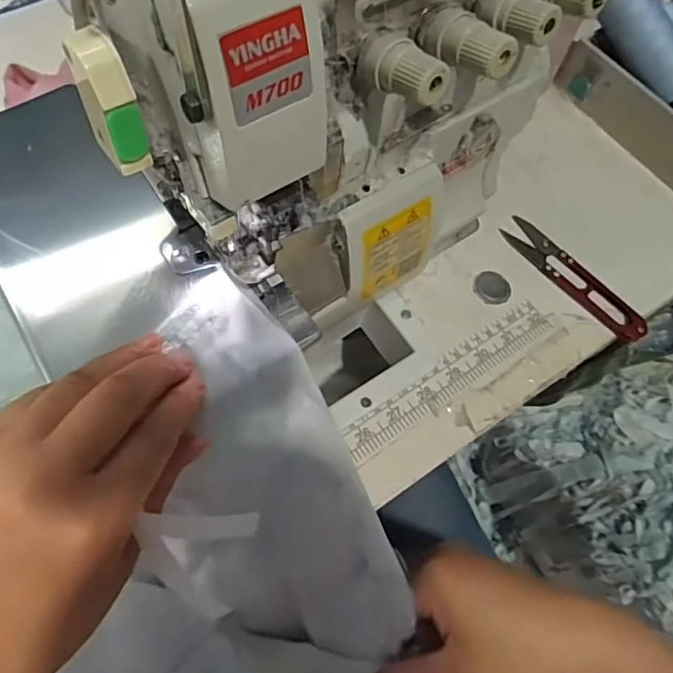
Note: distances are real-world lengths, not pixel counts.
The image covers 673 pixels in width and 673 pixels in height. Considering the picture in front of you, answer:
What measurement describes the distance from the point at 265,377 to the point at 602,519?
27.21 inches

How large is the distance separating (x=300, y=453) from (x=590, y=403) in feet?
2.146

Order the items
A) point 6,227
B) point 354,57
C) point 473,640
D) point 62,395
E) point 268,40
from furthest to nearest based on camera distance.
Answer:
1. point 473,640
2. point 6,227
3. point 354,57
4. point 62,395
5. point 268,40

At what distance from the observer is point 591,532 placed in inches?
31.88

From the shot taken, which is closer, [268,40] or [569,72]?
[268,40]

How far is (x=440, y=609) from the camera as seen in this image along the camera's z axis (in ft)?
1.110

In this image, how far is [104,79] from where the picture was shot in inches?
7.16

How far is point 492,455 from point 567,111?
0.609 meters

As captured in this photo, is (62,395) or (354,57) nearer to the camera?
(62,395)

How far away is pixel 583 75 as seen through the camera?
48.5cm

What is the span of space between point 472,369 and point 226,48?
0.283 m

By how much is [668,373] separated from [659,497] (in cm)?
16.1

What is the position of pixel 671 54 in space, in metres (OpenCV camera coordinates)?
(0.259, -0.221, 0.442)

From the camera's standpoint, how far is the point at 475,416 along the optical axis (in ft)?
1.255

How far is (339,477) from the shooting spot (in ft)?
0.979

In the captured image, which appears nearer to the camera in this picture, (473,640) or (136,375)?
(136,375)

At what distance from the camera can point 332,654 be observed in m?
0.341

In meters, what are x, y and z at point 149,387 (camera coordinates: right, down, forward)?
(-0.073, 0.020, 0.214)

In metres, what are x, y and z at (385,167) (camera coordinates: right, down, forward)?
(0.027, -0.095, 0.309)

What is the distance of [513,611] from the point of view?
1.113 feet

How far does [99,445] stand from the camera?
0.188 m

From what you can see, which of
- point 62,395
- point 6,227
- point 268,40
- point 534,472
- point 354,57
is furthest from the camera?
point 534,472

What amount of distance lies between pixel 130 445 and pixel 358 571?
0.573ft
